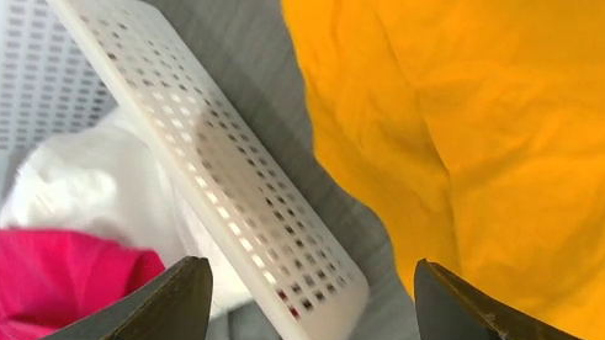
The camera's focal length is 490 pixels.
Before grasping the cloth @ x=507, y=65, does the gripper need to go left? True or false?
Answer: False
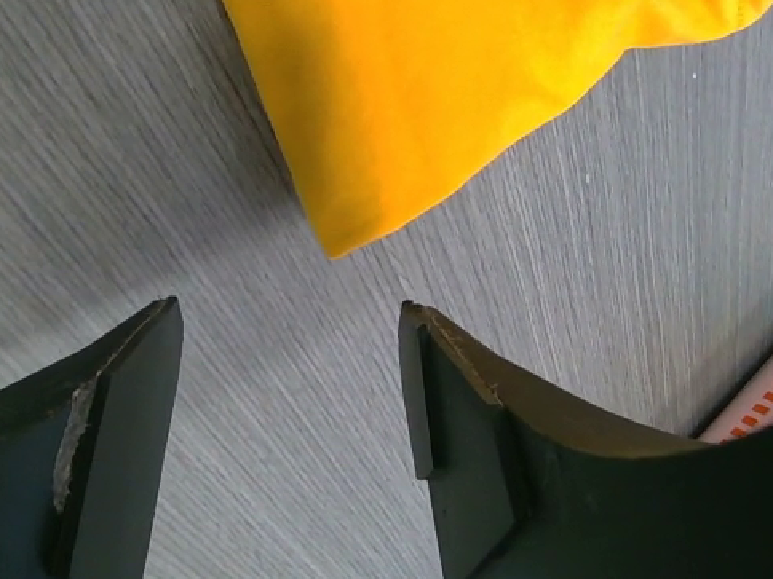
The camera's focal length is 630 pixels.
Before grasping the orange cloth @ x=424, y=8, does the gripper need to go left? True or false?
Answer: False
